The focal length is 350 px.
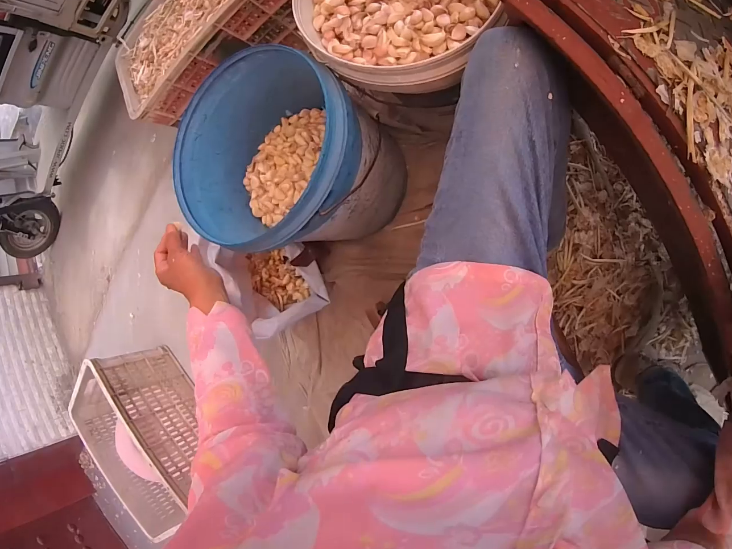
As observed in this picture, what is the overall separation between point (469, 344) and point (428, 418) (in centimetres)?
11.2

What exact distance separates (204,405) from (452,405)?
25.5 centimetres

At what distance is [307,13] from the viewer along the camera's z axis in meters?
0.406

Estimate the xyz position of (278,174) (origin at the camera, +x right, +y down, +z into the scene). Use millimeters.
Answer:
(-162, -187, 622)

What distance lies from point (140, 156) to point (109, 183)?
0.225 m

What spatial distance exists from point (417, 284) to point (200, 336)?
248 millimetres

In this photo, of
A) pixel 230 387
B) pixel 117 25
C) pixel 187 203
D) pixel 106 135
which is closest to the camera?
pixel 230 387

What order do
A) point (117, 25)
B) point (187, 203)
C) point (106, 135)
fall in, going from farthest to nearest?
1. point (106, 135)
2. point (117, 25)
3. point (187, 203)

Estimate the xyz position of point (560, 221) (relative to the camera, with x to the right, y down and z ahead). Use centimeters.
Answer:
(30.6, -7.8, 48.0)

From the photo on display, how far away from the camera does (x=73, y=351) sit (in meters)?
1.198

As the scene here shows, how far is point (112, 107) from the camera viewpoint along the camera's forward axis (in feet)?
3.409

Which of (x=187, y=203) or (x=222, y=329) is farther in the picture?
(x=187, y=203)

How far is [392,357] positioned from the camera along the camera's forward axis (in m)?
0.342

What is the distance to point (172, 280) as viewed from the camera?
0.387m

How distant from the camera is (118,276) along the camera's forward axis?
42.23 inches

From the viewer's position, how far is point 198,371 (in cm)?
34.5

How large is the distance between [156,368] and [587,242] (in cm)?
111.7

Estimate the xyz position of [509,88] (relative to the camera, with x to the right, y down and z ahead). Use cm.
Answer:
(14.4, -17.5, 28.2)

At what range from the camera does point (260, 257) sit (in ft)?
2.611

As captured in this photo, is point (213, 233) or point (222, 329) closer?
point (222, 329)

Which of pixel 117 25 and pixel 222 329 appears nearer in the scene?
pixel 222 329

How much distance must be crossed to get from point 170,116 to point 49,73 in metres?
0.578

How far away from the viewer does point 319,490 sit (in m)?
0.173
